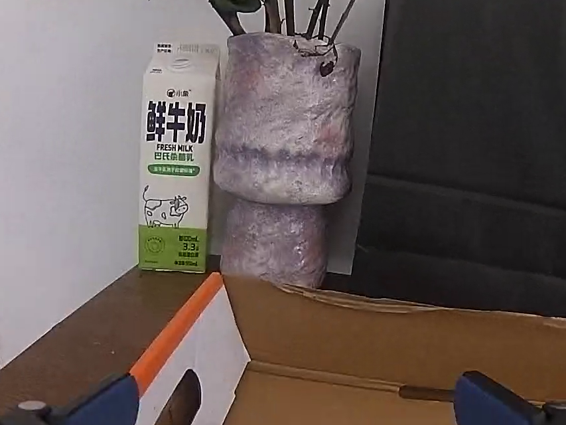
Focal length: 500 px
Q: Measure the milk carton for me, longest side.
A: About 231 mm
